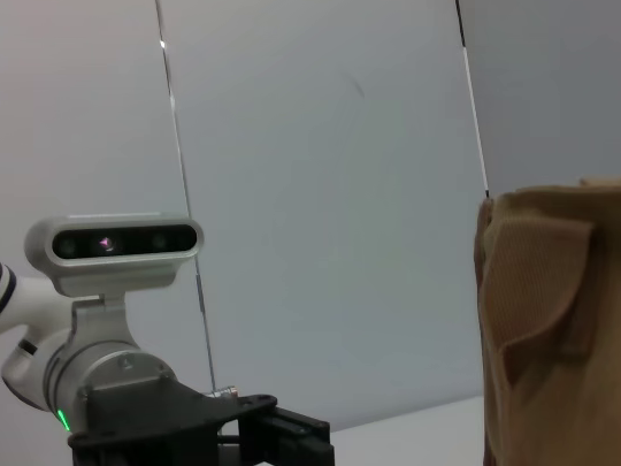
[request] Estimate depth: pixel <250, 284>.
[reply] 36.6 inches
[request] Pixel <359, 195> is how far from the camera?
[reply] 38.5 inches
[request] 60 inches: is pixel <7, 58> farther than that from the camera?
[reply] no
[request] Give me the depth of pixel <4, 18>.
[reply] 34.1 inches
